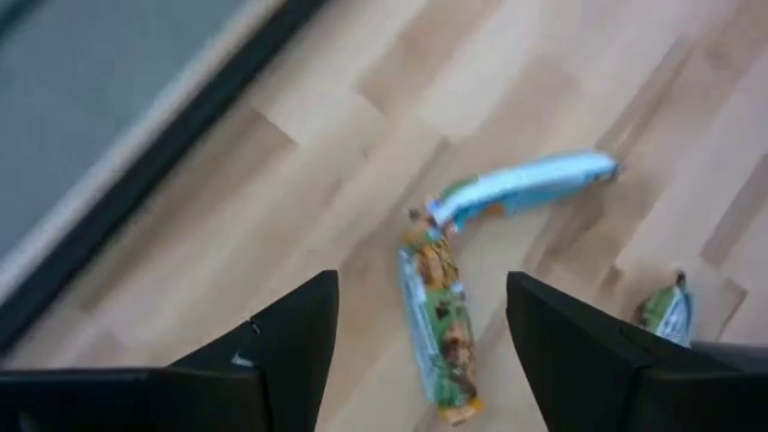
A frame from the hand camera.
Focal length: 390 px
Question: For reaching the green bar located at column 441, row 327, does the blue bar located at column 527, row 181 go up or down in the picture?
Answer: down

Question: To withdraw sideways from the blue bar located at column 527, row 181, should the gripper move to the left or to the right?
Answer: left

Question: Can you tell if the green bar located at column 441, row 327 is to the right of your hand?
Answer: yes

